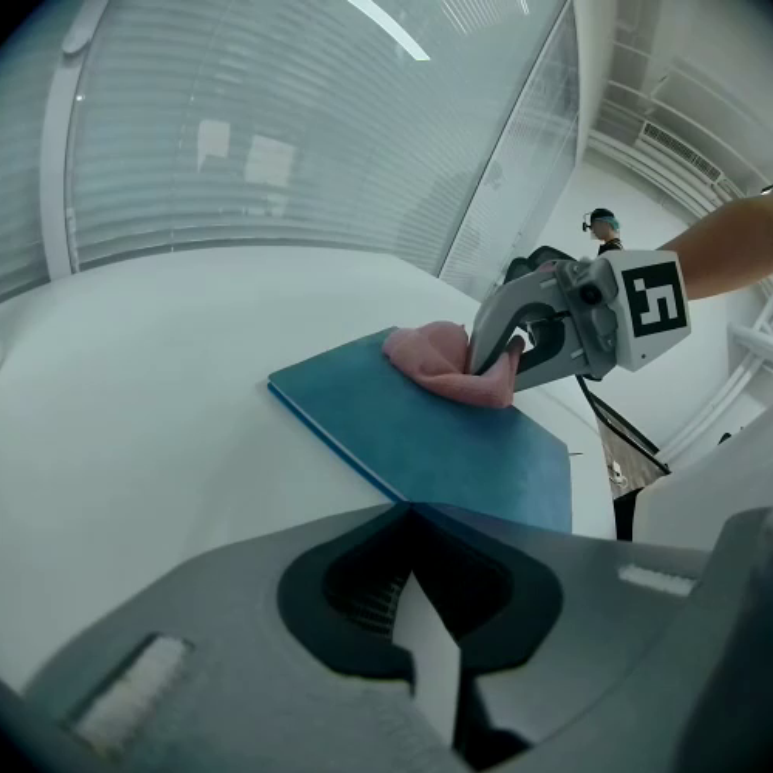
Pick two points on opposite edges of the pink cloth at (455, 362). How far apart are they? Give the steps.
Actual size ≈ 10.6 cm
Edge pixels: (384, 348), (515, 374)
Apparent size = √((515 − 384)² + (374 − 348)²) = 134 px
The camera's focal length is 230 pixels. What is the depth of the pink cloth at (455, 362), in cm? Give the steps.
Distance from the camera = focal length × actual size / apparent size = 230 × 10.6 / 134 = 18.2 cm
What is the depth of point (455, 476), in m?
0.134
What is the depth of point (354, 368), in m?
0.173
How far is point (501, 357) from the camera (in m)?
0.178
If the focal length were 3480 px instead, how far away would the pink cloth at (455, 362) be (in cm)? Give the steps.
Distance from the camera = focal length × actual size / apparent size = 3480 × 10.6 / 134 = 275.3 cm
